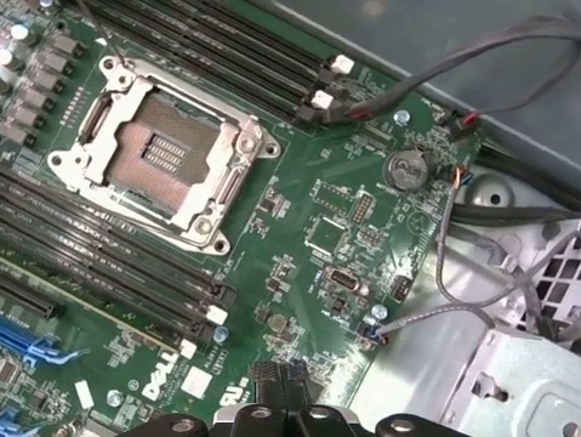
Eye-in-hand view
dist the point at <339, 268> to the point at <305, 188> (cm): 4
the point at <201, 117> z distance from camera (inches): 10
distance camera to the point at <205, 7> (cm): 24
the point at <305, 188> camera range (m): 0.25
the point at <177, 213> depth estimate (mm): 237
